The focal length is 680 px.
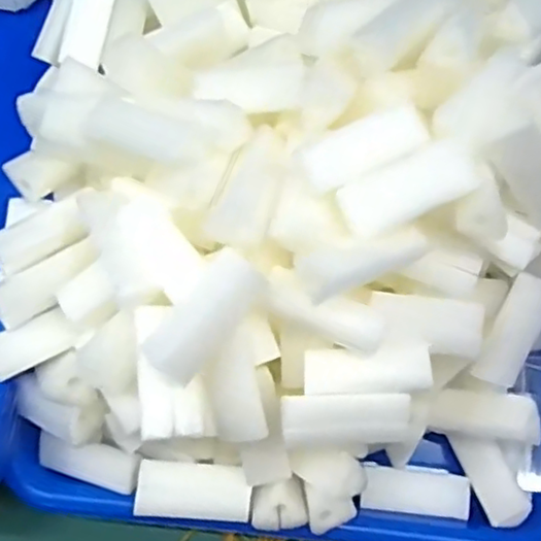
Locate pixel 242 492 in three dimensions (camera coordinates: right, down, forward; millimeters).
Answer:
(-11, 88, 276)

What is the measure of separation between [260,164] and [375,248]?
0.169 feet

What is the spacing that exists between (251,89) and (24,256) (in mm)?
108

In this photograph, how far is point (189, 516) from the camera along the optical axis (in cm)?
27.3

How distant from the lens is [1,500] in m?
0.320

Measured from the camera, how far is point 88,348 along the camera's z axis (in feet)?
0.796

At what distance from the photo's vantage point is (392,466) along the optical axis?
0.290 m

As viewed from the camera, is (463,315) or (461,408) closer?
(463,315)

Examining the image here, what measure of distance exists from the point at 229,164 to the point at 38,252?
8.4 centimetres

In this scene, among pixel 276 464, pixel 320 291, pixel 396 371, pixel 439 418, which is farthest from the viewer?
pixel 439 418

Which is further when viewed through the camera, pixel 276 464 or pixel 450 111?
pixel 276 464

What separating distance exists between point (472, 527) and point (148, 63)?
229 mm

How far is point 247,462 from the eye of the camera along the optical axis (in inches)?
10.49

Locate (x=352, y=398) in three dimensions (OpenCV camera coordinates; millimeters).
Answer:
(29, 45, 242)

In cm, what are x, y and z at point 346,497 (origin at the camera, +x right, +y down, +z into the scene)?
(2.9, 8.5, 25.8)

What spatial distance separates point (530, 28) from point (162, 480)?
0.758ft

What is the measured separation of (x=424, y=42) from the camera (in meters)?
0.239

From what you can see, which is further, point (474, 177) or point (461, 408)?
point (461, 408)

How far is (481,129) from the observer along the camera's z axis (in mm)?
227

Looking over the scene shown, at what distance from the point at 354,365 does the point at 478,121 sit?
95 mm

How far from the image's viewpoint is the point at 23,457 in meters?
0.295

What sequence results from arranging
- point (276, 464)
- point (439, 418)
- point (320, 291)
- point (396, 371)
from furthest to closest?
point (439, 418)
point (276, 464)
point (396, 371)
point (320, 291)

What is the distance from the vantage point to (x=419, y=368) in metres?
0.242
